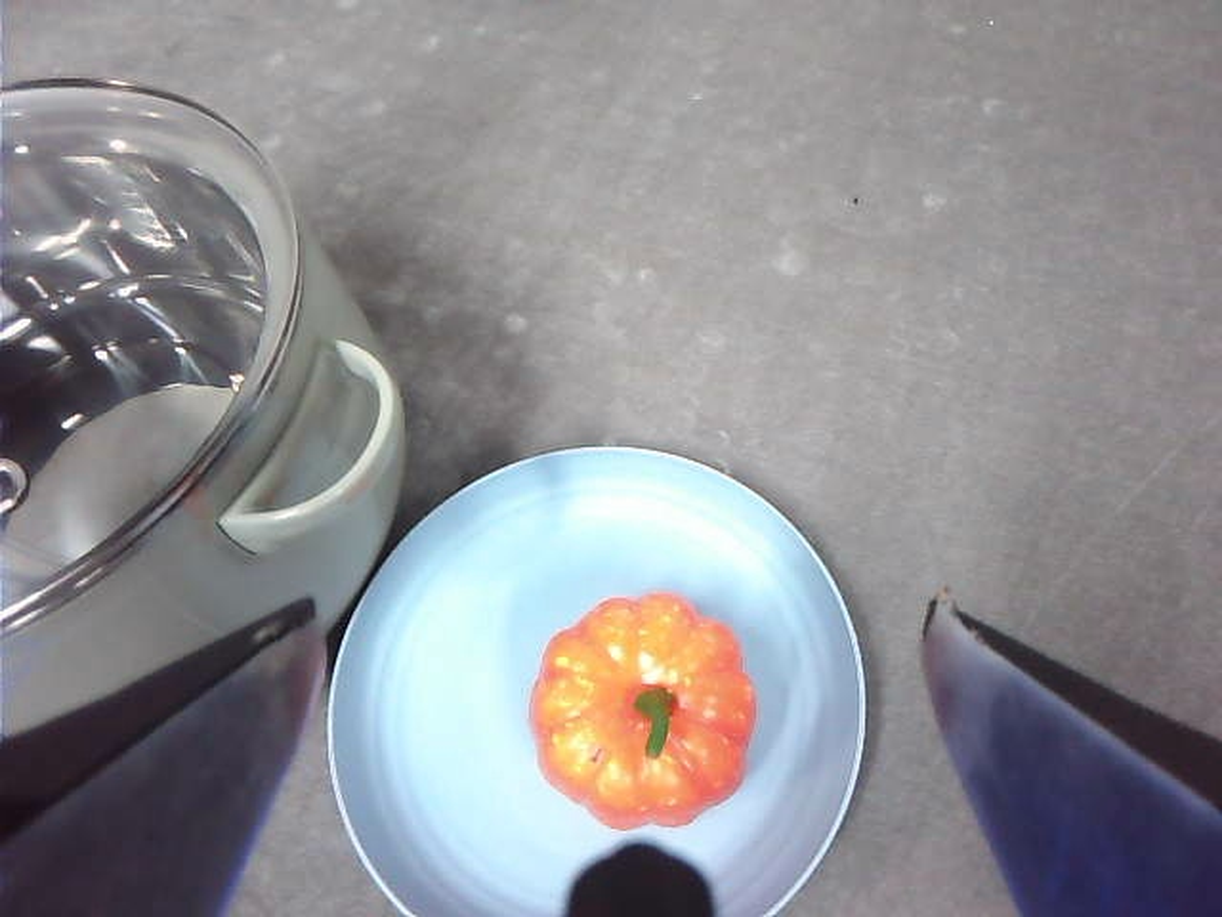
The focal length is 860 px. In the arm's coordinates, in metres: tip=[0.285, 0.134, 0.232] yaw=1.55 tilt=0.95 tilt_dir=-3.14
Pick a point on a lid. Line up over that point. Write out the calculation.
Lid: at (149, 237)
Going straight down, the gripper lands at: (641, 854)
Offset right in the image ~ -0.197 m
Offset up in the image ~ 0.214 m
Image right, in the arm's axes = (cos(yaw), sin(yaw)) = (cos(1.55), sin(1.55)) = (0.021, 1.000)
Image up, in the arm's axes = (-sin(yaw), cos(yaw)) = (-1.000, 0.021)
Move = offset right * image right + offset up * image up = -0.197 * (0.021, 1.000) + 0.214 * (-1.000, 0.021) = (-0.218, -0.193) m
Target = tip + move = (0.285, 0.134) + (-0.218, -0.193) = (0.067, -0.059) m
Distance to move = sqrt((-0.218)**2 + (-0.193)**2) = 0.291 m
Lined up before the move (within 0.02 m)? 0.291 >= 0.02, so no
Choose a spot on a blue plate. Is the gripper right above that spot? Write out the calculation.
Blue plate: at (461, 830)
Going straight down, the gripper lands at: (641, 854)
Offset right in the image ~ -0.067 m
Offset up in the image ~ 0.009 m
Image right, in the arm's axes = (cos(yaw), sin(yaw)) = (cos(1.55), sin(1.55)) = (0.021, 1.000)
Image up, in the arm's axes = (-sin(yaw), cos(yaw)) = (-1.000, 0.021)
Move = offset right * image right + offset up * image up = -0.067 * (0.021, 1.000) + 0.009 * (-1.000, 0.021) = (-0.010, -0.067) m
Target = tip + move = (0.285, 0.134) + (-0.010, -0.067) = (0.275, 0.067) m
Distance to move = sqrt((-0.010)**2 + (-0.067)**2) = 0.068 m
Lined up (within 0.02 m)? 0.068 >= 0.02, so no
